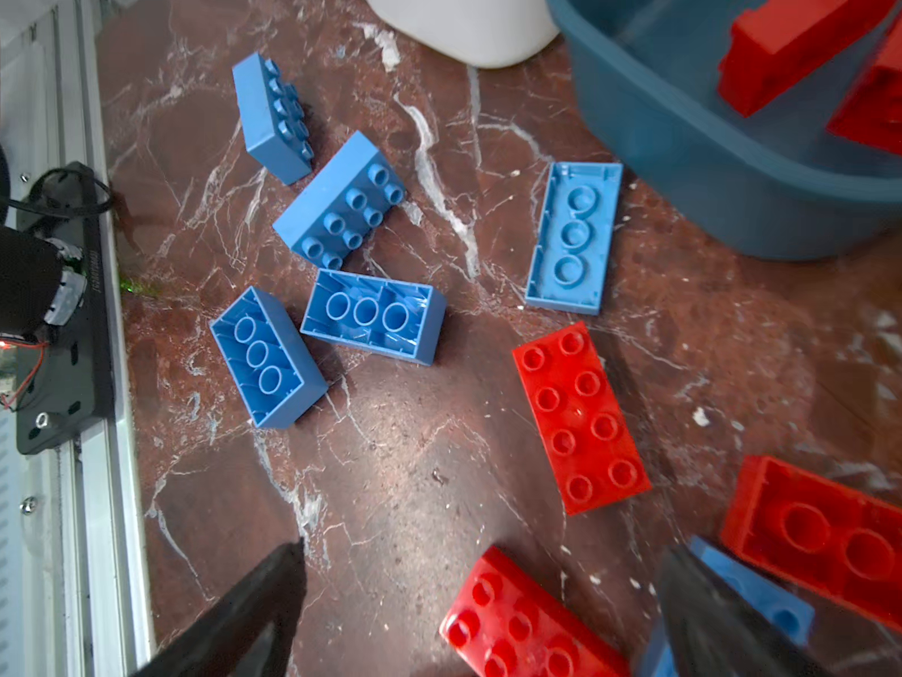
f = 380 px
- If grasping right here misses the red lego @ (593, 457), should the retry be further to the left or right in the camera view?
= right
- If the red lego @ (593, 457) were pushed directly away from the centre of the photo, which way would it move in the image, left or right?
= right
